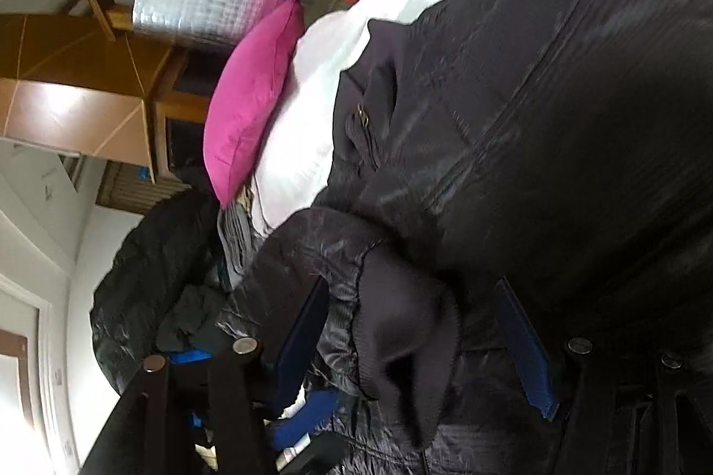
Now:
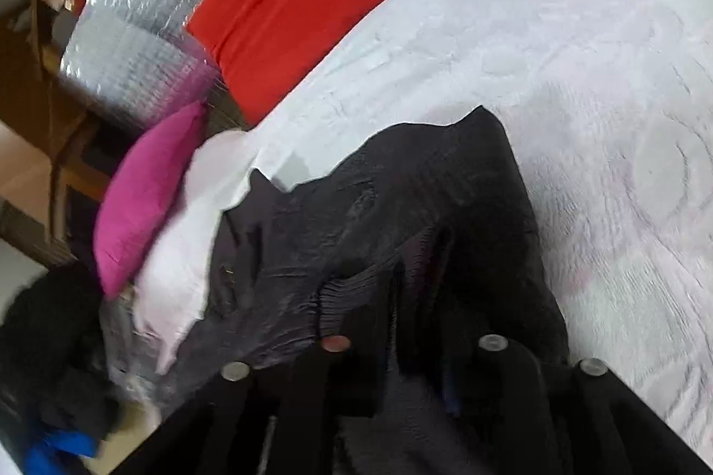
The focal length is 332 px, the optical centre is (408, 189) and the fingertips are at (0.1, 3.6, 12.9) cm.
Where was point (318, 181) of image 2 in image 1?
out of view
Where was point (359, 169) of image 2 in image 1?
out of view
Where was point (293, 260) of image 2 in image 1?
[439, 65]
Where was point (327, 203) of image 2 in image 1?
[468, 1]
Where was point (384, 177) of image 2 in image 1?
out of view
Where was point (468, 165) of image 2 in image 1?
out of view
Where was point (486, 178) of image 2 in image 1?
out of view
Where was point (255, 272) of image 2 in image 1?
[393, 101]
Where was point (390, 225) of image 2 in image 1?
out of view
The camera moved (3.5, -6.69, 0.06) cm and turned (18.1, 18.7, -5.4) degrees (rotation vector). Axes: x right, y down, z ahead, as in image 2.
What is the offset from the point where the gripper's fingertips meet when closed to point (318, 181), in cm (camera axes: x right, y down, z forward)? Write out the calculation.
Same point in image 1: out of view, so can't triangulate
Depth by eye ≈ 24.5 cm
Right of the camera ≈ -6.8 cm
Down from the camera ≈ -0.6 cm
Offset = (right, down, depth) - fingertips = (-6.8, -0.6, 24.5) - (0.1, 3.6, 12.9) = (-6.9, -4.2, 11.6) cm
If I closed now, would that point be between the fingertips? no
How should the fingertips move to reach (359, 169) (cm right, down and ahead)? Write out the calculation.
Same point in image 1: out of view, so can't triangulate
Depth by eye ≈ 20.8 cm
Right of the camera = (x - centre x) * depth / focal length = (359 - 408) * 20.8 / 332 = -3.1 cm
Down from the camera = (y - centre y) * depth / focal length = (169 - 189) * 20.8 / 332 = -1.3 cm
Offset = (right, down, depth) - fingertips = (-3.1, -1.3, 20.8) - (0.1, 3.6, 12.9) = (-3.2, -4.9, 7.9) cm
If I closed now, would that point be between the fingertips? no
